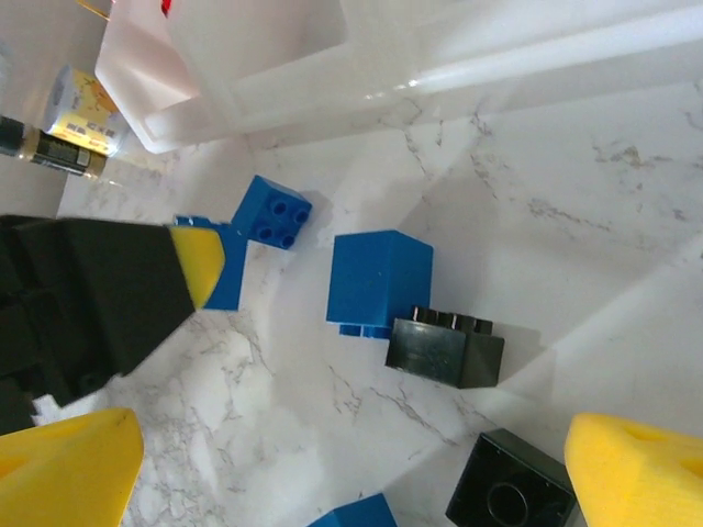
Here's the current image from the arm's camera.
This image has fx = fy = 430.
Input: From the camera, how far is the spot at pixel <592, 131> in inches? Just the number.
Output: 6.2
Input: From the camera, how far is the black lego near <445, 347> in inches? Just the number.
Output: 5.7
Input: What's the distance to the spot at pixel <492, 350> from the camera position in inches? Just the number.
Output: 6.1
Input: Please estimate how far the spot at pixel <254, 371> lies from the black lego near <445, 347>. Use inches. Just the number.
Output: 5.7
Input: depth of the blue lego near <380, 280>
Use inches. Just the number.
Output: 6.6
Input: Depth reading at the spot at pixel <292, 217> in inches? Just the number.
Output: 9.5
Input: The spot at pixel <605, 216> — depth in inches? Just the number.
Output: 5.9
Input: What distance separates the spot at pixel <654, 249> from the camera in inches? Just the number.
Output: 5.5
